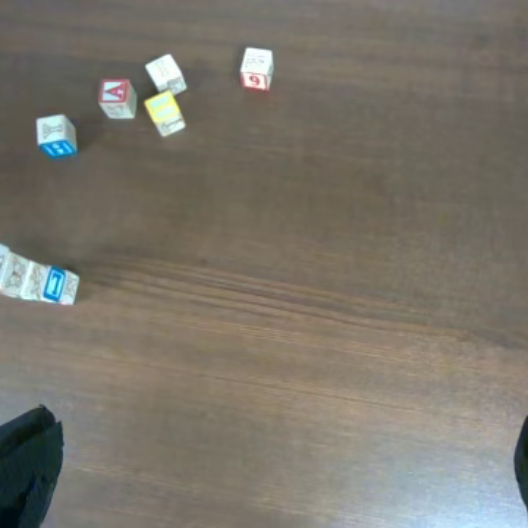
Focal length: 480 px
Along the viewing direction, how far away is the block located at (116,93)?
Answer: Depth: 0.511 meters.
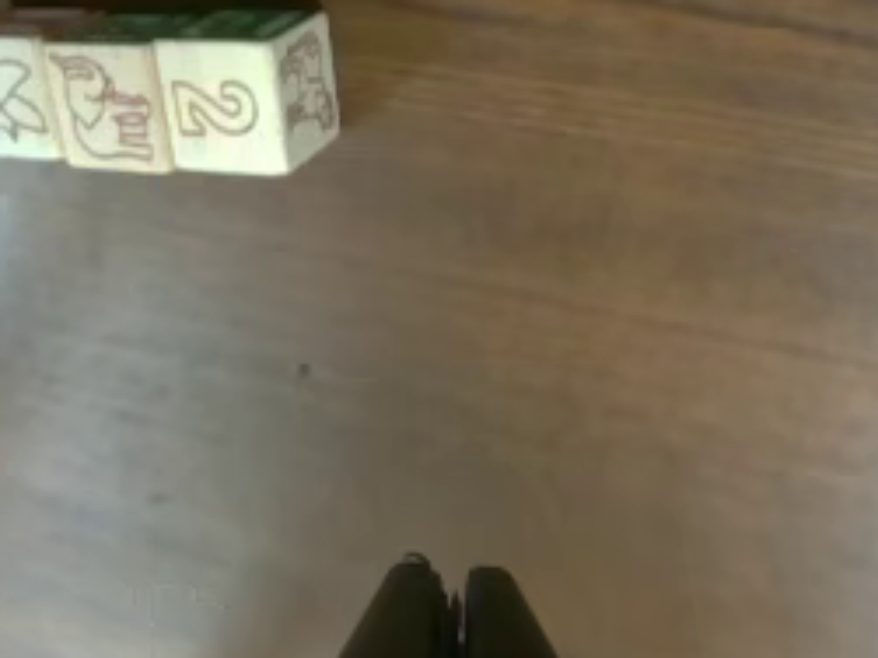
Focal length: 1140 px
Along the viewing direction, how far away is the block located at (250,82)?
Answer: Depth: 0.243 meters.
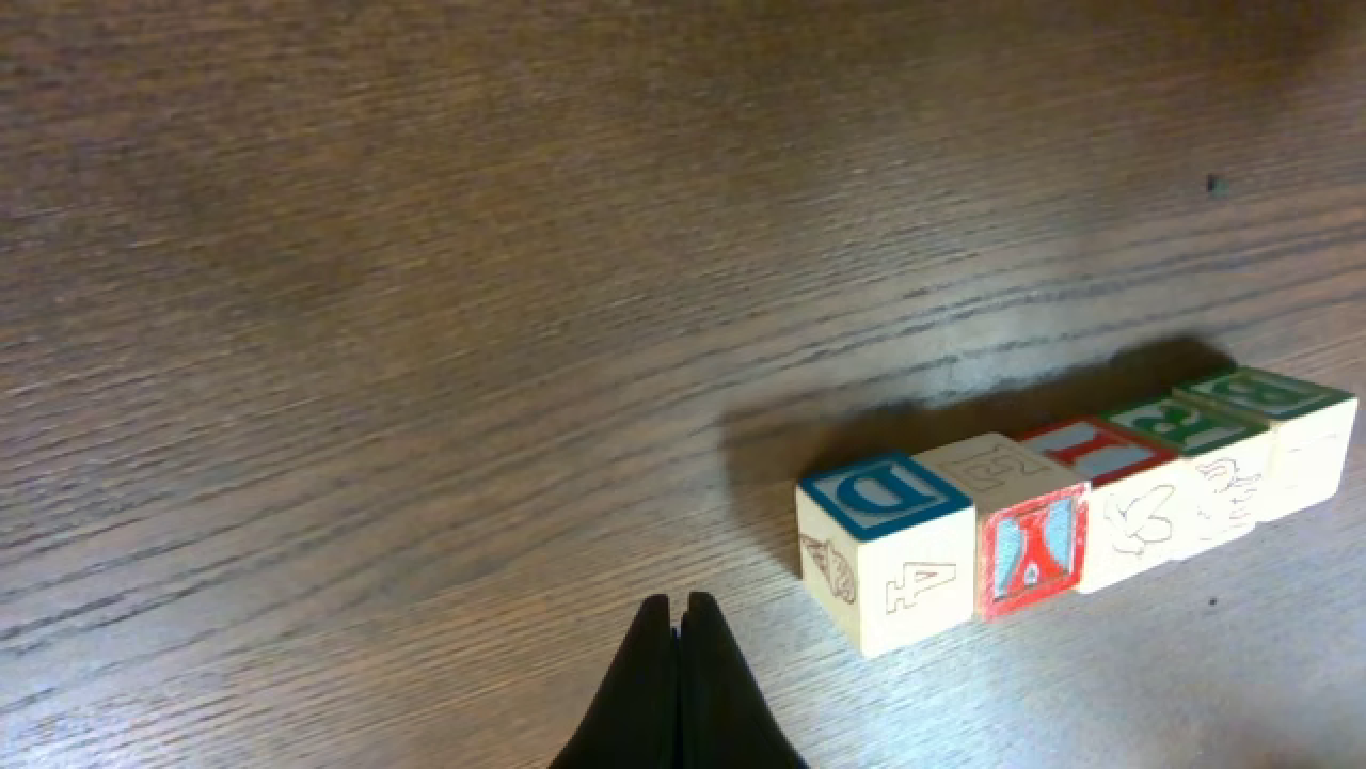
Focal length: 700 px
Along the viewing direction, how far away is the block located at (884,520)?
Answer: Depth: 0.149 meters.
